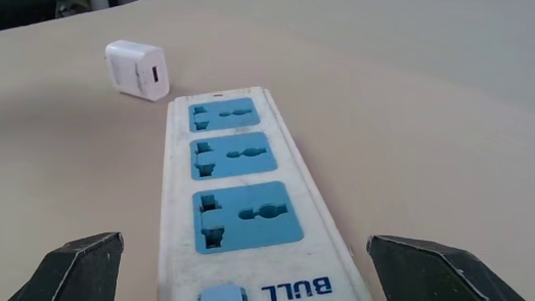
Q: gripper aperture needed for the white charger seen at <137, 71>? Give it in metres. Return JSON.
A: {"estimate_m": 0.053}
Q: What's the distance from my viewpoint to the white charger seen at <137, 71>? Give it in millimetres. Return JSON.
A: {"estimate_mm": 311}
